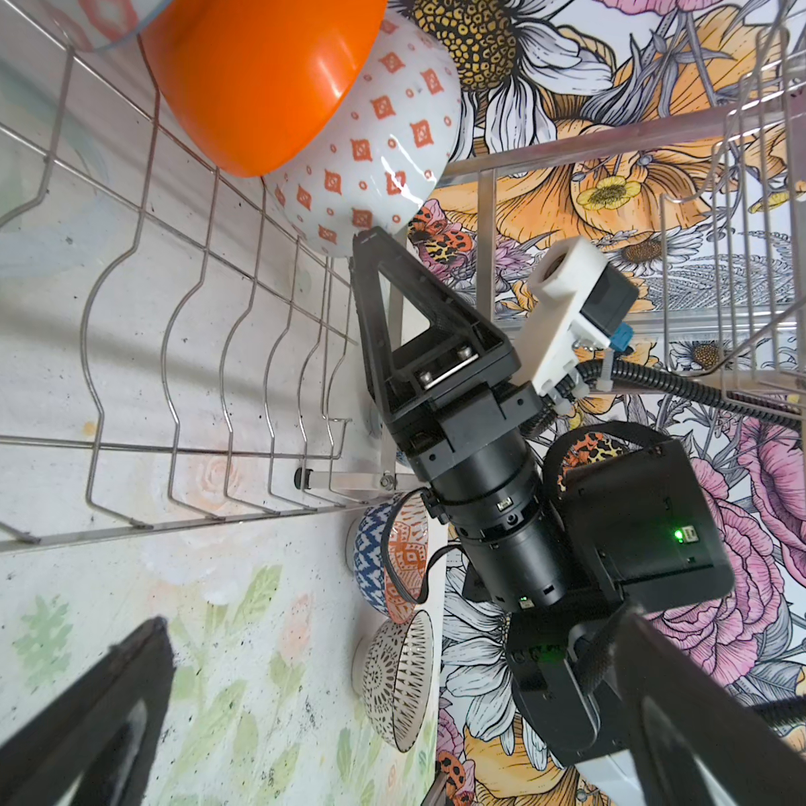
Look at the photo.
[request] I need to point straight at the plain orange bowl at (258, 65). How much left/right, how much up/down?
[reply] It needs 4.3 cm left and 10.9 cm up.
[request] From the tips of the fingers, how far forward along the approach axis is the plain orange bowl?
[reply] The plain orange bowl is 11.6 cm ahead.
